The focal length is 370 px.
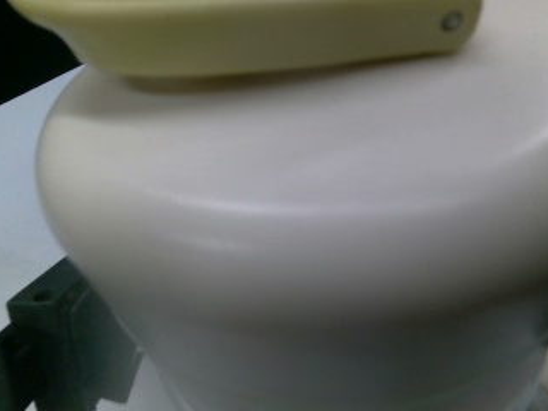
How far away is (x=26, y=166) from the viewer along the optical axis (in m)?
0.27

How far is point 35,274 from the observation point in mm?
192

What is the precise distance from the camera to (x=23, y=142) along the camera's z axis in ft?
1.00

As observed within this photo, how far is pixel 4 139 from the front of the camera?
1.030ft

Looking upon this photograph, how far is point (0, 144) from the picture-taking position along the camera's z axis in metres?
0.31

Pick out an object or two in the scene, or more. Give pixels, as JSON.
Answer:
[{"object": "cream lid", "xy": [266, 41]}]
